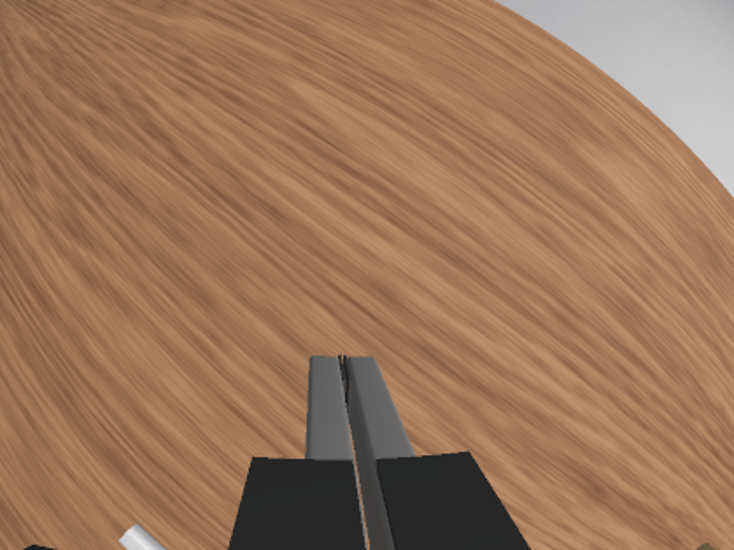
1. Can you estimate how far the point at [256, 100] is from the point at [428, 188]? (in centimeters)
Around 9.3 cm, point to point.
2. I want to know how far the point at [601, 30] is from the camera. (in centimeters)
Maybe 86.5 cm.
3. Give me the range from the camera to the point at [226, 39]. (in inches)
It's 6.9 in away.
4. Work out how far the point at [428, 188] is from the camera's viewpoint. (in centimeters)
Maybe 16.4 cm.
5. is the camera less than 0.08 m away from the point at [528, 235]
No.
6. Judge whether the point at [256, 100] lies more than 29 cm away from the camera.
No.
